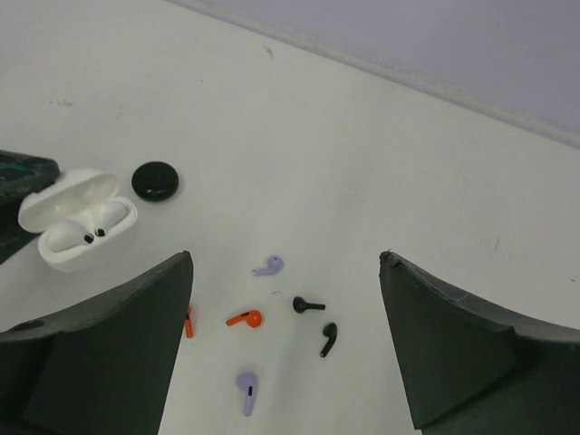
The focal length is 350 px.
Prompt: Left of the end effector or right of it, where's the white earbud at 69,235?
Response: Easy: left.

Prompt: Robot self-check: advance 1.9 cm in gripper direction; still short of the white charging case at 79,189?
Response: Yes

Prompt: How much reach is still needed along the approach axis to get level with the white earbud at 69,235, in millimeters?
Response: Around 21 mm forward.

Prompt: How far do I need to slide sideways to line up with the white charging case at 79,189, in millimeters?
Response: From here, 102 mm left.

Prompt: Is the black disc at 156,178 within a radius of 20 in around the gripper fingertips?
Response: Yes

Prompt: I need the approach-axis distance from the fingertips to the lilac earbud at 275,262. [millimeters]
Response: 110 mm forward.

